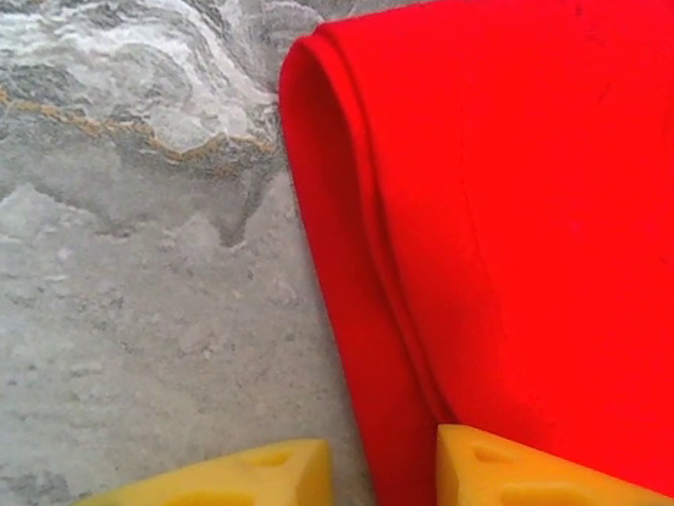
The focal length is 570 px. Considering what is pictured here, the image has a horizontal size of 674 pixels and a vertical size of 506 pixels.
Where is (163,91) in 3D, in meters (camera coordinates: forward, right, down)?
(0.081, -0.025, -0.023)

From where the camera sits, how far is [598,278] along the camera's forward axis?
94 millimetres

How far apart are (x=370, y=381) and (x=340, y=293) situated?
15 millimetres

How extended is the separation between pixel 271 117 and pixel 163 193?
1.9cm

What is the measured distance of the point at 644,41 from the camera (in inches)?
3.63

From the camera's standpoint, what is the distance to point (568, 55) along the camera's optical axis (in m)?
0.090

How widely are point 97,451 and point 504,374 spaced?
0.203 ft

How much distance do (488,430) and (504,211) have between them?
1.37 inches

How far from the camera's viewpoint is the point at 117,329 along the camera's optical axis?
82 mm

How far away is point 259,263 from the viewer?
0.087 metres

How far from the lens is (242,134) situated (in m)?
0.085

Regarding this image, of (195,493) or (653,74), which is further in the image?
(653,74)

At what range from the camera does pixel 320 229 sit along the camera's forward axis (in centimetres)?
8.6

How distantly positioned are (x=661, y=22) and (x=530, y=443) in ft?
0.246

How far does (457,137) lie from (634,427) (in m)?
0.060

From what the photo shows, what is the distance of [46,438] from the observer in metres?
0.081

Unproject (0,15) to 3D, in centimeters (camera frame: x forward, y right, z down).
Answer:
(7.5, -4.4, -3.1)

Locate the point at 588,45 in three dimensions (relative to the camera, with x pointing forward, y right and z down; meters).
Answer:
(0.090, 0.042, -0.034)

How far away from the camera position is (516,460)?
75 mm
